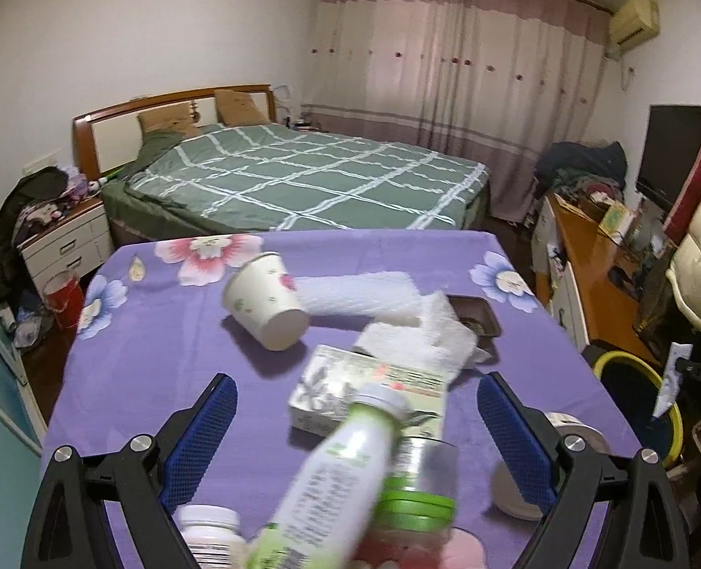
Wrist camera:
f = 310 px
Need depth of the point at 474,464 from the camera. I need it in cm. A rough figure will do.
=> 21 centimeters.
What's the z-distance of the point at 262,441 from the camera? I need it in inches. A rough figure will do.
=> 9 inches.
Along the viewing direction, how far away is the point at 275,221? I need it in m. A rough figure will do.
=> 0.94 meters.
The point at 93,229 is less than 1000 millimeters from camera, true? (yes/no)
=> No.
